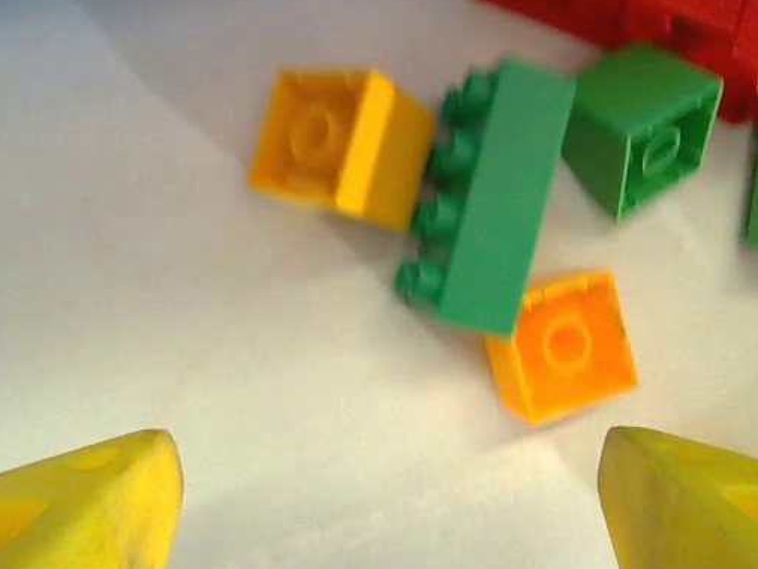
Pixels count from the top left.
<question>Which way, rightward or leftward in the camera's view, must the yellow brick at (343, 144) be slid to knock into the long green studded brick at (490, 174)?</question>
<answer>Rightward.</answer>
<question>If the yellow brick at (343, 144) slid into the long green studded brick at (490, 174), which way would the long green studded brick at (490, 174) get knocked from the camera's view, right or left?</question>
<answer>Right.</answer>
